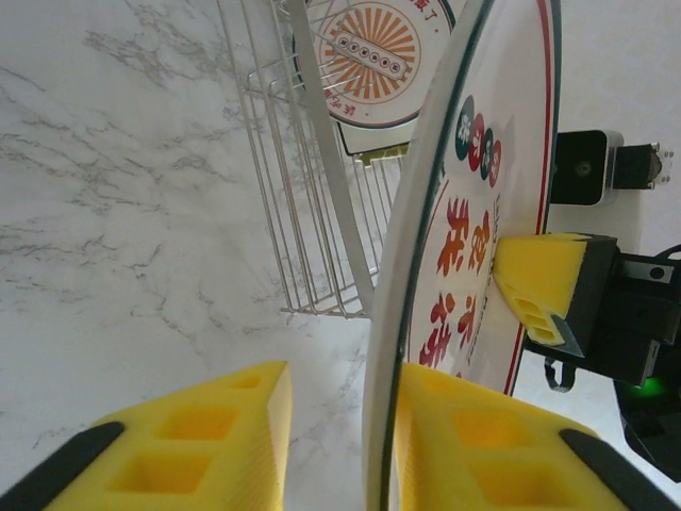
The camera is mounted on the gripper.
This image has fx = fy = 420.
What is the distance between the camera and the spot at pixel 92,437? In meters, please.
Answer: about 0.062 meters
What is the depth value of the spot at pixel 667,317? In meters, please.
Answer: about 0.192 meters
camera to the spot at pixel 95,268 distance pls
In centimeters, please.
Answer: about 24.1 centimeters
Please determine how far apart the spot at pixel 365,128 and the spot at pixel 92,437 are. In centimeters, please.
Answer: about 43.2 centimeters
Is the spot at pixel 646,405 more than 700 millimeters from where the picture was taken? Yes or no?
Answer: no
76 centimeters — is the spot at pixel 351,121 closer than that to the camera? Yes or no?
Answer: yes
